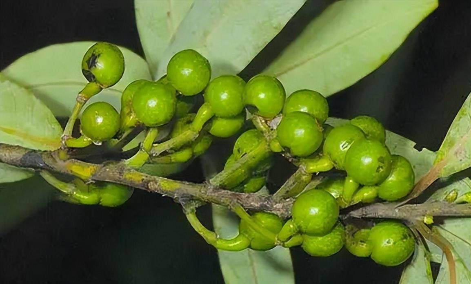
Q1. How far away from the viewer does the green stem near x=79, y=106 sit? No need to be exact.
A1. 18 centimeters

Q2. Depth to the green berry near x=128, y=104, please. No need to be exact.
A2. 18 centimeters

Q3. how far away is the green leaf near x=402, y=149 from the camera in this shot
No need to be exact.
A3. 21 centimeters

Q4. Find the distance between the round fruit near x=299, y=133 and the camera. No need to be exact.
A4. 17 centimeters

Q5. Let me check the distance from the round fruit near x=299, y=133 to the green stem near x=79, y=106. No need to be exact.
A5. 4 centimeters

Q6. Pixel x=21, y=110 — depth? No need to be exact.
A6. 20 centimeters

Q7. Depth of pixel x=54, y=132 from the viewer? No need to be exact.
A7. 21 centimeters

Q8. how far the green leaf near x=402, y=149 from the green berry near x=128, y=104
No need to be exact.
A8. 6 centimeters

